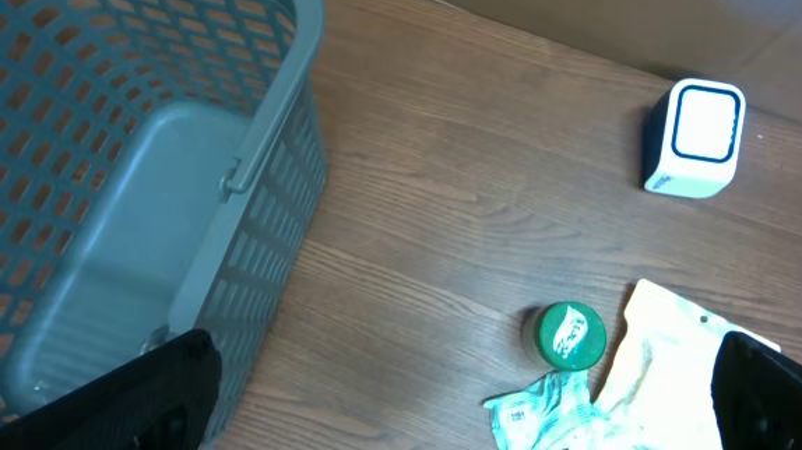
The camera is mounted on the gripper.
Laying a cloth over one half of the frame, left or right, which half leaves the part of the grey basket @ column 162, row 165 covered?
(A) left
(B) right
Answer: (A)
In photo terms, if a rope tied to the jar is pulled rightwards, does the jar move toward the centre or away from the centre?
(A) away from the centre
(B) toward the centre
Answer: (A)
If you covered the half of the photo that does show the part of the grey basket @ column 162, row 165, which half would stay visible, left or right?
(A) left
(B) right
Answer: (B)
